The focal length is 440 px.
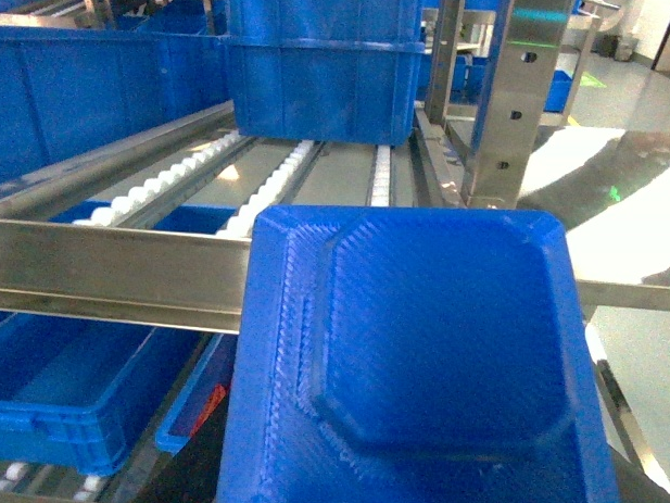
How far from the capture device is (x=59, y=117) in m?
0.579

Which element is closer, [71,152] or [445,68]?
[71,152]

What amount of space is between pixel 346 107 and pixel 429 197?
300mm

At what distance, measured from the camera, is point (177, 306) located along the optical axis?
0.398 metres

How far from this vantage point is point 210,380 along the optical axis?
80.0 cm

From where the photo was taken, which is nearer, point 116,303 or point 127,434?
point 116,303

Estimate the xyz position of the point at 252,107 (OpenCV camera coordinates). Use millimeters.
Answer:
(-150, -263, 810)

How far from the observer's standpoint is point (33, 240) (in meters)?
0.384

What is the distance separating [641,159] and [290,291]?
1.066 meters

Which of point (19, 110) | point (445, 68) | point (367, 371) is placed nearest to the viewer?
point (367, 371)

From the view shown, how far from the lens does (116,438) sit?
2.496 feet

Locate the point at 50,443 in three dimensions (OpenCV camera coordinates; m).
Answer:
(-0.476, 0.323, 0.736)

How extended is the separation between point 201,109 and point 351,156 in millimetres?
371

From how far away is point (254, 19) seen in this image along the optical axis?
0.745 m

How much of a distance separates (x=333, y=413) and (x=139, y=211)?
1.661ft

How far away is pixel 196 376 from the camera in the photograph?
757 mm

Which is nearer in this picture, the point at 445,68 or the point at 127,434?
the point at 127,434

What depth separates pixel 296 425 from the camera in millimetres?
62

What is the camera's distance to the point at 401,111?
76.5cm

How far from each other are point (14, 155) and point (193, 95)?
478 mm

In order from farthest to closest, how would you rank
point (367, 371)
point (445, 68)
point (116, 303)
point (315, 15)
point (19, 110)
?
1. point (445, 68)
2. point (315, 15)
3. point (19, 110)
4. point (116, 303)
5. point (367, 371)

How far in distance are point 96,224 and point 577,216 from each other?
66.9 centimetres

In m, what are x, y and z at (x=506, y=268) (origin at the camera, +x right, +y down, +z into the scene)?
(0.025, 0.003, 0.063)
